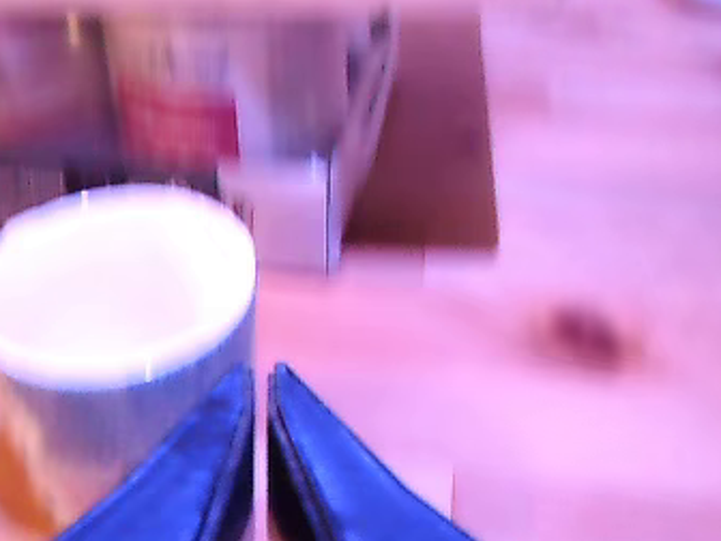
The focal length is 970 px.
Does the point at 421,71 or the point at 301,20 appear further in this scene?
the point at 421,71

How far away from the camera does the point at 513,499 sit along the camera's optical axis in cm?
33.4

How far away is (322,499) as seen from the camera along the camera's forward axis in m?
0.095

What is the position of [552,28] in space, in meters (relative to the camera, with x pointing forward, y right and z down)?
(0.620, 0.120, -0.152)

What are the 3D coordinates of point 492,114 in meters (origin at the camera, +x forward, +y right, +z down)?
(0.535, 0.071, -0.085)

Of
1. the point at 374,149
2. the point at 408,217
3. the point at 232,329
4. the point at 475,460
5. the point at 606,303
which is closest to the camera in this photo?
the point at 232,329

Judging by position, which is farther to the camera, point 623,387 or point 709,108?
point 709,108

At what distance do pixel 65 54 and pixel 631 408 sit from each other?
256 mm

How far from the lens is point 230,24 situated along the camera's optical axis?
1.178ft

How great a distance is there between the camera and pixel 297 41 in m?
0.372

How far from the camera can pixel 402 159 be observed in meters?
0.498

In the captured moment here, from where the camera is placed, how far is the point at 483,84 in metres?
0.562

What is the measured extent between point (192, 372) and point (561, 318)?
0.187 m

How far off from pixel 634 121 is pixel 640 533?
264mm

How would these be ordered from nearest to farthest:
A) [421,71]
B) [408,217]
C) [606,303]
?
[606,303] → [408,217] → [421,71]

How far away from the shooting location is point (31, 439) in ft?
0.912

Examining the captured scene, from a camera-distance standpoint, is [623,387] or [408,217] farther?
[408,217]

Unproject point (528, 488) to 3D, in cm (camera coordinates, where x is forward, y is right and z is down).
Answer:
(33.8, 5.4, 7.1)

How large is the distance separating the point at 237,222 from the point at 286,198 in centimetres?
2.4

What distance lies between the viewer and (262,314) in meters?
0.405

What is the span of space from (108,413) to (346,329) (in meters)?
0.151

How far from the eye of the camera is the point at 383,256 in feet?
1.427

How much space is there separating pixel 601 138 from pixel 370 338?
0.640 ft
